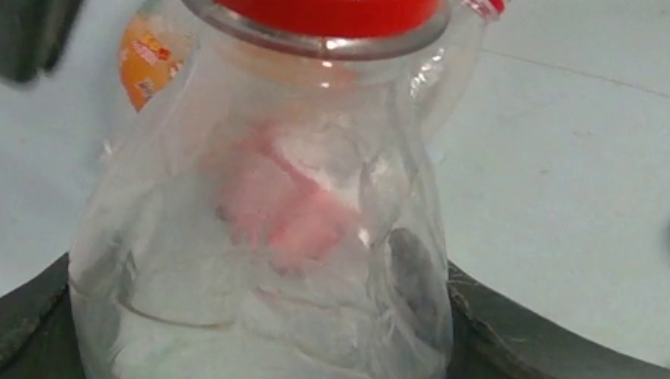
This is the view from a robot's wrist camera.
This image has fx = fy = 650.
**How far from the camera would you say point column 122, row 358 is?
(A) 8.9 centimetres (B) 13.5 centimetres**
(A) 8.9 centimetres

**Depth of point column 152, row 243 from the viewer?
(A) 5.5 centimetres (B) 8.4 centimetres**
(B) 8.4 centimetres

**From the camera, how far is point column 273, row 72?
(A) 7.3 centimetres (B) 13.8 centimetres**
(A) 7.3 centimetres

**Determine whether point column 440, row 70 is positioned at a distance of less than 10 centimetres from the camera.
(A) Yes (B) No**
(B) No

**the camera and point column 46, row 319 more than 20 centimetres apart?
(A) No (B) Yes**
(A) No

